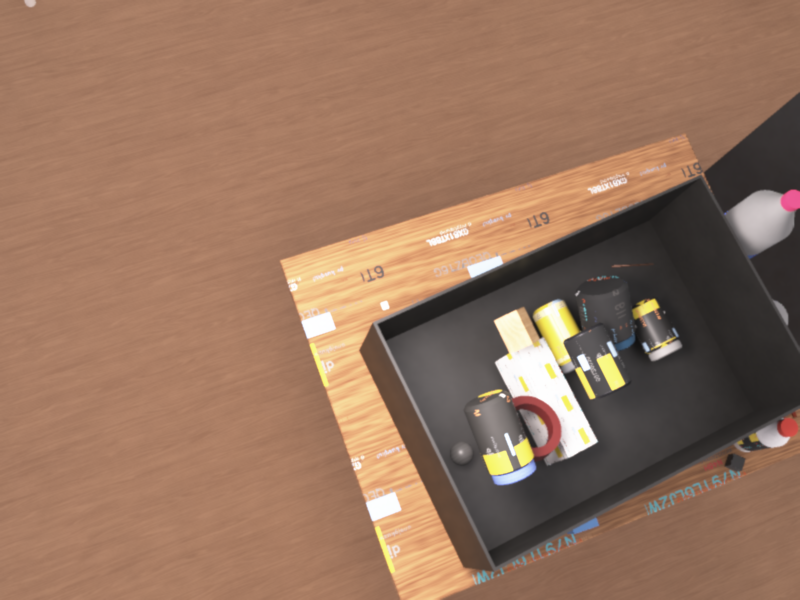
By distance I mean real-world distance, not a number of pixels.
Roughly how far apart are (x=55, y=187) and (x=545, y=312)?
1.560 m

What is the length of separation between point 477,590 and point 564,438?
1.068m

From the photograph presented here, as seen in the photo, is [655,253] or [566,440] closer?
[566,440]

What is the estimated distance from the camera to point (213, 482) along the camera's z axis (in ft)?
8.055

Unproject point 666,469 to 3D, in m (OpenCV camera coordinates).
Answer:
(0.420, 0.267, 1.496)

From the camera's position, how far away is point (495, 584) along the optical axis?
2489 millimetres

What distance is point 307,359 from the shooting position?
256.6 cm

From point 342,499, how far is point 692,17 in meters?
1.844

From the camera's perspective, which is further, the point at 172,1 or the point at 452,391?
the point at 172,1

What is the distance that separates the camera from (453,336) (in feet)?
5.430

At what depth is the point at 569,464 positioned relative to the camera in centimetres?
162.8

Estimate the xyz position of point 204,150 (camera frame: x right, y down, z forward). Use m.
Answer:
(-0.549, -0.420, 2.670)

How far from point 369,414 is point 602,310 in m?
0.426

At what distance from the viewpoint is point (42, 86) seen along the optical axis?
265.1 centimetres

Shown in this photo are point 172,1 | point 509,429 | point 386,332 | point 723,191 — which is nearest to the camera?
point 509,429

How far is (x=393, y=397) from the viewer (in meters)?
1.513

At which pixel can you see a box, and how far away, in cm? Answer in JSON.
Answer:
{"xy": [551, 388], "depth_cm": 158.0}

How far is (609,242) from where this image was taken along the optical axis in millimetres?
1738
